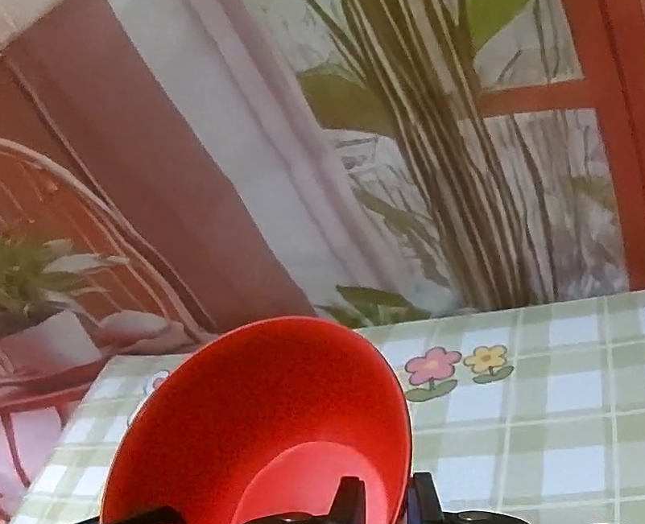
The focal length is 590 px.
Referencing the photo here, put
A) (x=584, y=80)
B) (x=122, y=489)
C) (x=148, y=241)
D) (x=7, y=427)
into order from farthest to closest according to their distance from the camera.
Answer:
(x=7, y=427), (x=148, y=241), (x=584, y=80), (x=122, y=489)

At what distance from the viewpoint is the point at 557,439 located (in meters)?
0.324

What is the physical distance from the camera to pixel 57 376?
27.58 inches

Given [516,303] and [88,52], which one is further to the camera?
[516,303]

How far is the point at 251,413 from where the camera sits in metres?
0.200

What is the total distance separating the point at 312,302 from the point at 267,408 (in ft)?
1.175

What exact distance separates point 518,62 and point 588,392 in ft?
0.716

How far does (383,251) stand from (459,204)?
8.0cm

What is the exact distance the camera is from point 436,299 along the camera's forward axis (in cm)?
51.6

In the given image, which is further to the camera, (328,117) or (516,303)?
(516,303)

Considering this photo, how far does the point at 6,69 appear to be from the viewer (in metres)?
0.433

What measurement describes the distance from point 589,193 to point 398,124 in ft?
0.479

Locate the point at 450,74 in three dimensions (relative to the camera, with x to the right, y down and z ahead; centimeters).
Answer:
(8.3, -12.8, 38.7)

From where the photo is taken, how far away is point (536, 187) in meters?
0.420

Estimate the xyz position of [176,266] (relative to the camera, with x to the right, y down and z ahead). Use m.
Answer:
(-0.138, 0.002, 0.561)

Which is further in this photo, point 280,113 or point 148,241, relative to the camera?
point 148,241

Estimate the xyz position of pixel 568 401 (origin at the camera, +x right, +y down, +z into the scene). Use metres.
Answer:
(0.152, 0.084, 0.345)

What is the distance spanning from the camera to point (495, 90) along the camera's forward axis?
1.265 feet

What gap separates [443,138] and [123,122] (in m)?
0.247

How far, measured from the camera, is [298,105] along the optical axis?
16.93 inches

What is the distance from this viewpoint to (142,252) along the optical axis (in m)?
0.552

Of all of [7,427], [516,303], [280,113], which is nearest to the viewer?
[280,113]

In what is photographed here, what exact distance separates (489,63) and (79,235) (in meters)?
0.393
